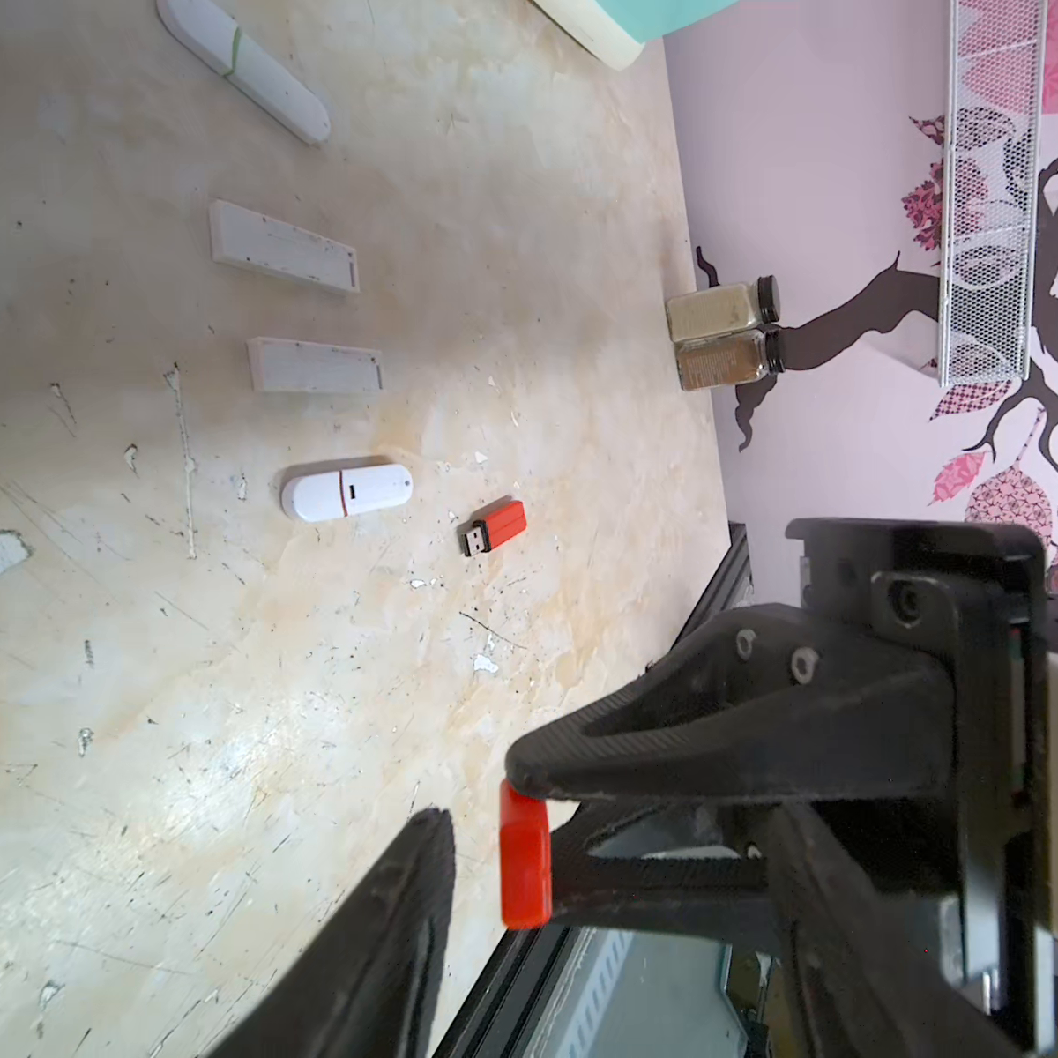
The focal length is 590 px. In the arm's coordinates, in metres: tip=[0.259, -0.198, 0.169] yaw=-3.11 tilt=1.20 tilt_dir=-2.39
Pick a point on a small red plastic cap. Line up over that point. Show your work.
Small red plastic cap: at (525, 868)
Spot straight below the gripper: (536, 830)
Gap right in the picture ~ -0.002 m
Gap up in the picture ~ -0.005 m
Picture right, in the arm's axes = (cos(yaw), sin(yaw)) = (cos(-3.11), sin(-3.11)) = (-1.000, -0.032)
Picture up, in the arm's axes = (-sin(yaw), cos(yaw)) = (0.032, -1.000)
Move = gap right * picture right + gap up * picture up = -0.002 * (-1.000, -0.032) + (-0.005) * (0.032, -1.000) = (0.002, 0.005) m
Goal = tip + move = (0.259, -0.198) + (0.002, 0.005) = (0.261, -0.193) m
Length of the move = sqrt(0.002**2 + 0.005**2) = 0.005 m
Lined up before the move (within 0.02 m)? 0.005 < 0.02, so yes
